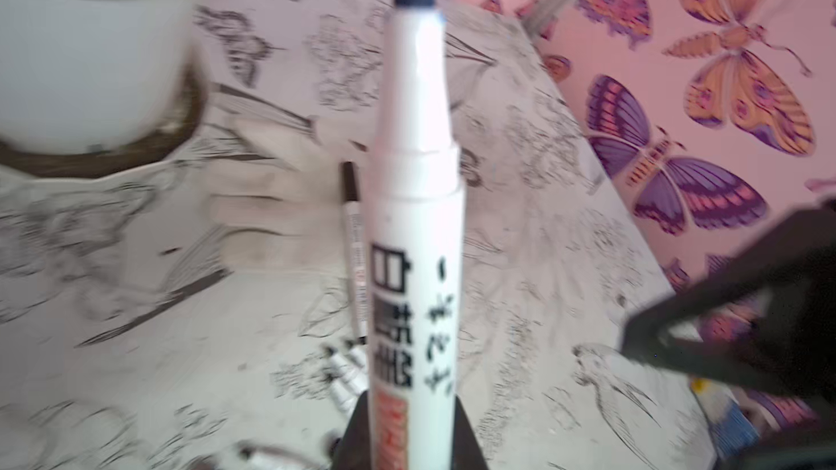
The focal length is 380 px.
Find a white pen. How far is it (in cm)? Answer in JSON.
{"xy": [412, 188], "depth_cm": 4.7}
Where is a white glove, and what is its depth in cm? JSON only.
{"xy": [275, 198], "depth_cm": 29.1}
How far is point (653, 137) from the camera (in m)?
0.661
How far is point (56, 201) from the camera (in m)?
0.221
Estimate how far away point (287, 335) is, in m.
0.259
